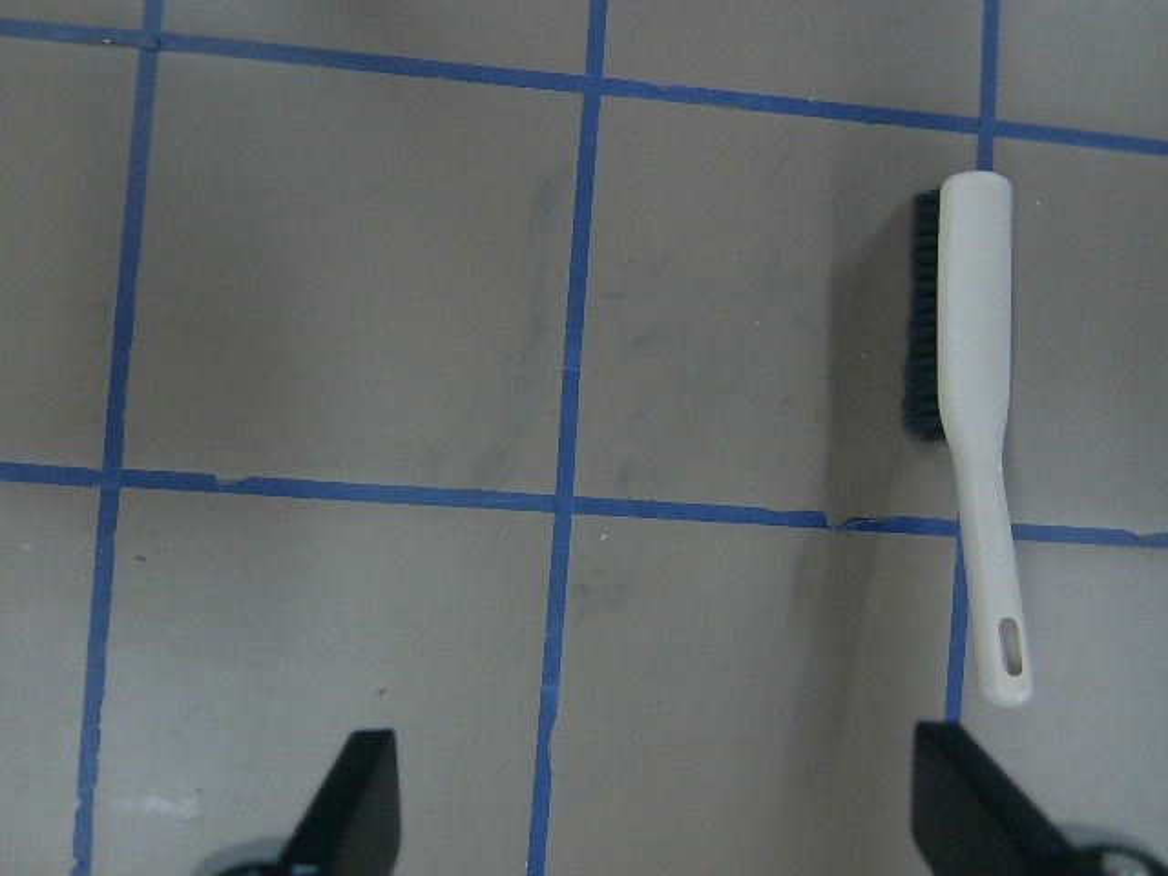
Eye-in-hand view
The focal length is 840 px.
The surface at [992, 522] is sixty-two millimetres above the table.
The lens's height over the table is four hundred seventy-six millimetres.
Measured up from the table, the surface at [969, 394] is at fifty-five millimetres.
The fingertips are three hundred eighteen millimetres off the table.
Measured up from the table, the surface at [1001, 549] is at sixty-five millimetres.
